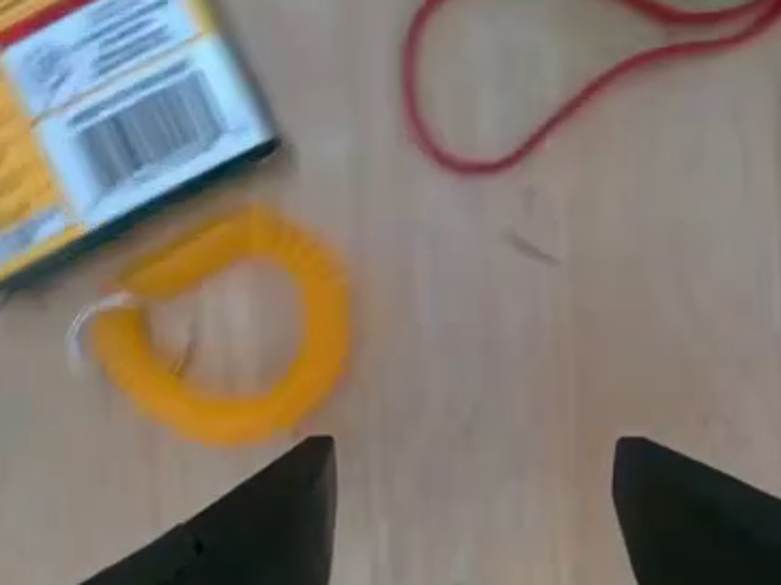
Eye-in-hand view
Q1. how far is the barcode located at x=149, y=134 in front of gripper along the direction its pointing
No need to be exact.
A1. Depth-wise, along the approach, the barcode located at x=149, y=134 lies in front of the fingers by 5 centimetres.

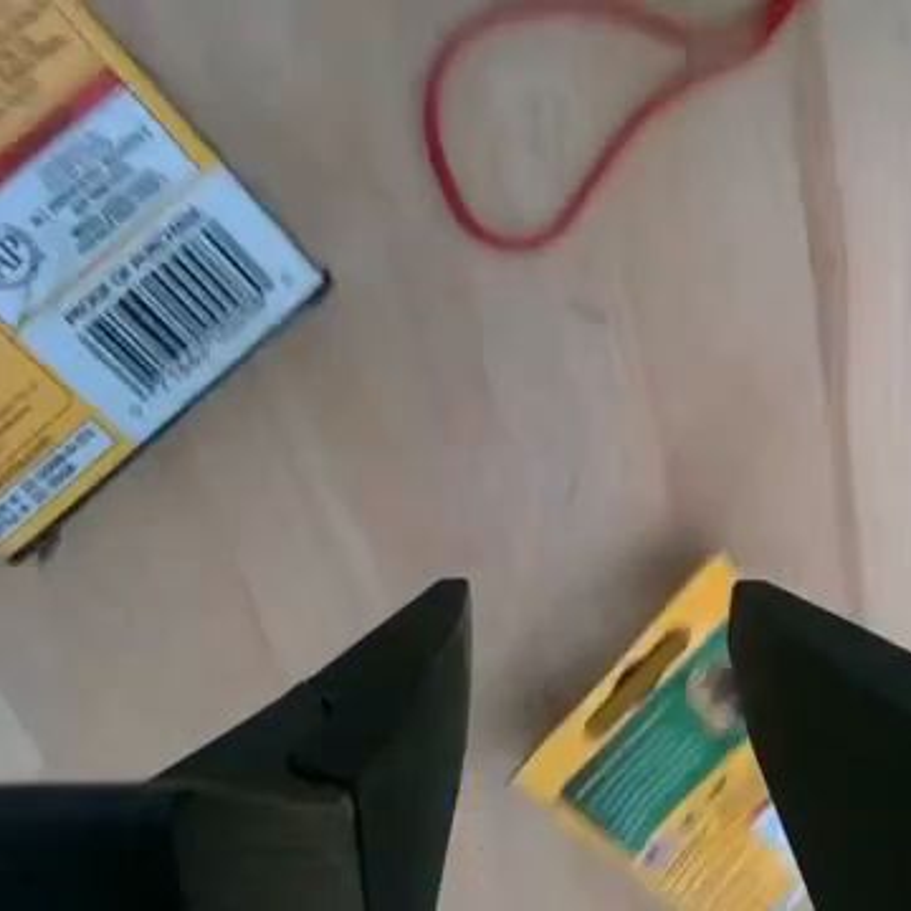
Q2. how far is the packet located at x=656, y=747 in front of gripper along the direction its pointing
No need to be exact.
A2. Depth-wise, along the approach, the packet located at x=656, y=747 lies in front of the fingers by 7 centimetres.

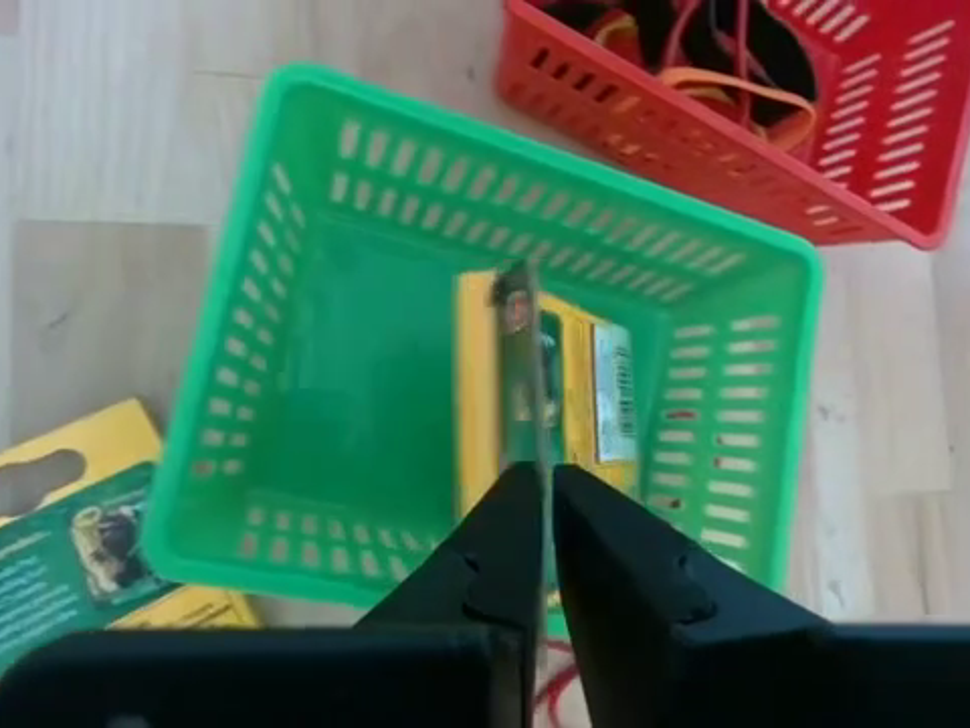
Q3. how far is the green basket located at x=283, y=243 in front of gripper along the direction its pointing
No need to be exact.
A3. Depth-wise, along the approach, the green basket located at x=283, y=243 lies in front of the fingers by 7 centimetres.

